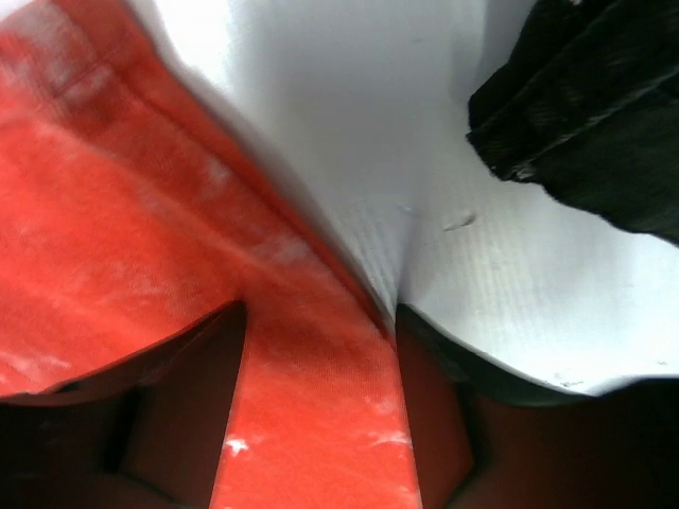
What depth does the camera see the spot at pixel (81, 126) at?
Answer:
0.119m
If you measured straight from the spot at pixel (81, 126) to the spot at pixel (108, 77) with a ruler, what would you get?
Answer:
0.019m
Give me the depth of the spot at pixel (464, 117).
Answer:
0.106m
Range to the spot at pixel (122, 481)?
Answer:
0.067m
Which one's further back, the spot at pixel (108, 77) or the spot at pixel (530, 294)?
Answer:
the spot at pixel (530, 294)
Is the spot at pixel (333, 85) set back farther from the camera than the spot at pixel (508, 217)?
Answer:
nope
Roughly how far is the spot at pixel (530, 294) from the spot at pixel (464, 117) in the actual scene?
Answer:
0.070m
